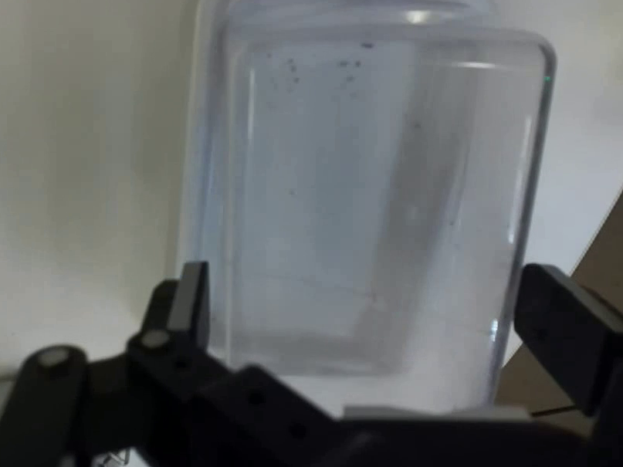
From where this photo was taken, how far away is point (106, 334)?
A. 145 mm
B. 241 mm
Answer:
B.
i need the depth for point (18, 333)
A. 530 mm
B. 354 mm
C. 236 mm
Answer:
C.
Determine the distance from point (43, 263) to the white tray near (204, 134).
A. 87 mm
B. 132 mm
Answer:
A.
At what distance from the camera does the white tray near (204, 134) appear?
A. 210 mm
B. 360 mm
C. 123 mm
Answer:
A.
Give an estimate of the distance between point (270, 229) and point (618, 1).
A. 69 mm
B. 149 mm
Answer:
B.
